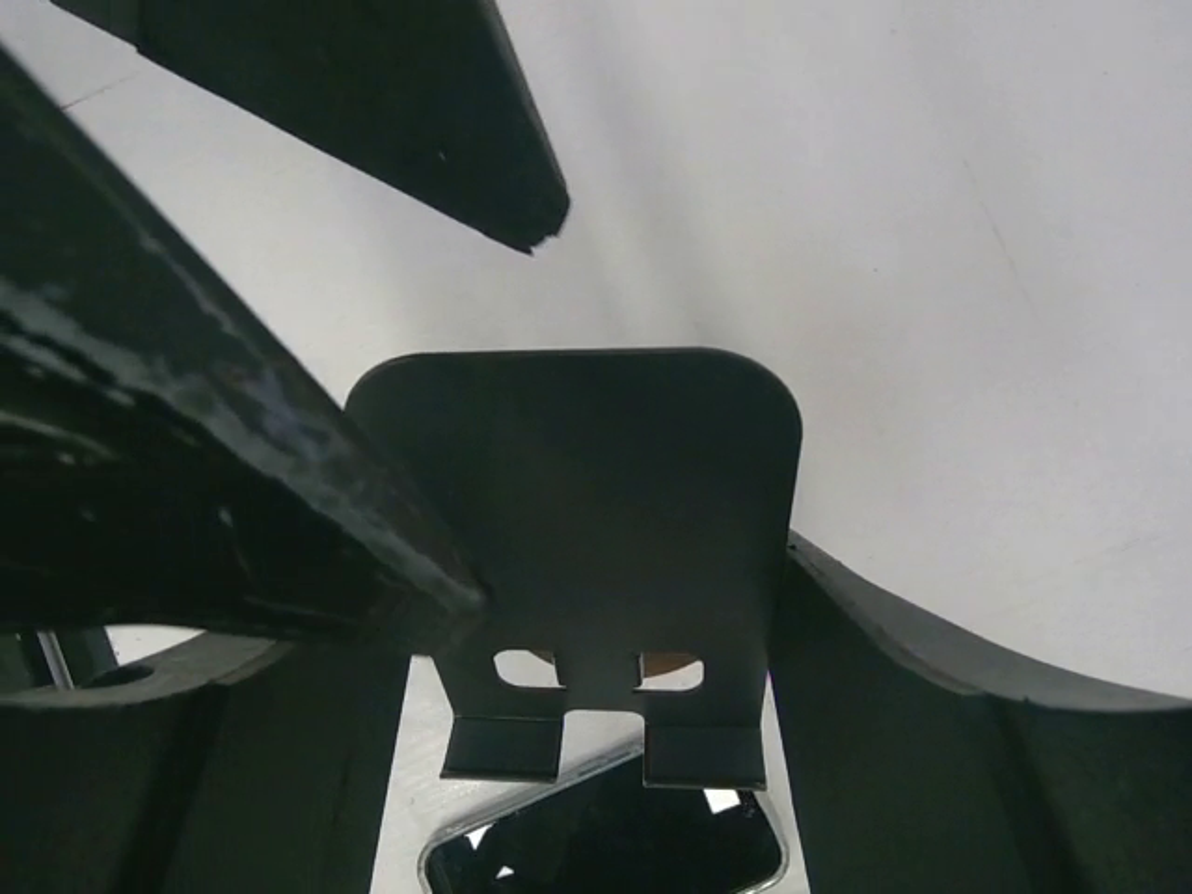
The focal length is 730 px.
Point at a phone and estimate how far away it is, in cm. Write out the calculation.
Location: (602, 833)
Opposite edges: (472, 821), (773, 821)
Size in the image = 773 − 472 = 301 px
True size ≈ 13.0 cm
Depth = focal length × true size ÷ size in the image = 730 × 13.0 ÷ 301 = 31.5 cm
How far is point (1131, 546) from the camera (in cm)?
31.5
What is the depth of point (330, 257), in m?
0.335
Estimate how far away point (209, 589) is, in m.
0.065
